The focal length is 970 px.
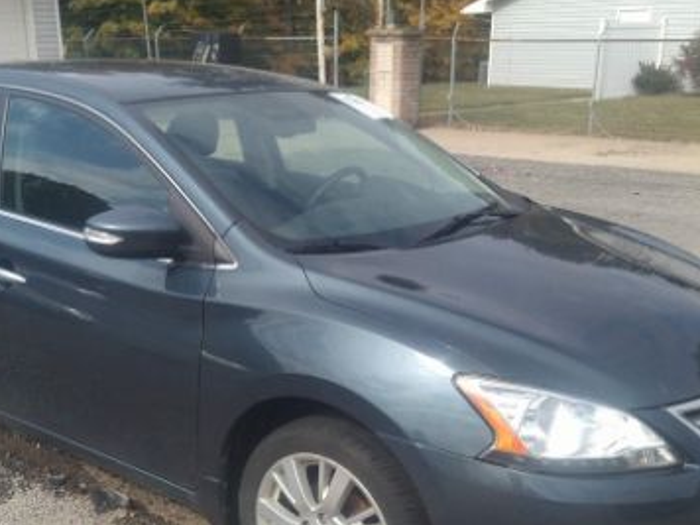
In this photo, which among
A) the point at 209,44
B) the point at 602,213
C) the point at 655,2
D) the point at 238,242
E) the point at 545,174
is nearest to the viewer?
the point at 238,242

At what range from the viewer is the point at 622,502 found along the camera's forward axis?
2.44m

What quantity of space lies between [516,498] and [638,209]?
27.0 ft

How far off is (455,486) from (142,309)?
1210 mm

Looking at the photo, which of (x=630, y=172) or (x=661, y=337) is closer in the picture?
(x=661, y=337)

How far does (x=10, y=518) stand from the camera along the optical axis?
358cm

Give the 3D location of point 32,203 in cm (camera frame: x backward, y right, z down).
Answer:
(-355, -116, -21)

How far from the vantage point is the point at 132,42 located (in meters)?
27.4

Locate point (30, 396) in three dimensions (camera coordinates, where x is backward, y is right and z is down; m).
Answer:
(-3.56, -1.19, 0.50)

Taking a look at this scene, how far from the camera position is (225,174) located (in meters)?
3.27

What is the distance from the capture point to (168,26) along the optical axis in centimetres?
3305

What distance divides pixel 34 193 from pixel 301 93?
117 centimetres

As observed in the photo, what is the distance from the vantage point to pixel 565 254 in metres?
3.35

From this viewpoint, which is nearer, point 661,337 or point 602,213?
point 661,337

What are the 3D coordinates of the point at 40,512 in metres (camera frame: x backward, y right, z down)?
(-3.63, -1.18, 0.95)

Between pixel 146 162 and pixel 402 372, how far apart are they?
123 centimetres

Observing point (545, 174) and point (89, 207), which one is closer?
point (89, 207)

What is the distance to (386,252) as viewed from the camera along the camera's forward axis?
3.14 m

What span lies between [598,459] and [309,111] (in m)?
2.00

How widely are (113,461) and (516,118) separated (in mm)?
18664

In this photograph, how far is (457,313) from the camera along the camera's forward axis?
273 cm

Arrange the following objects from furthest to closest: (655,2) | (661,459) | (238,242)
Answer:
1. (655,2)
2. (238,242)
3. (661,459)

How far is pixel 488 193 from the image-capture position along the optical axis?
406cm
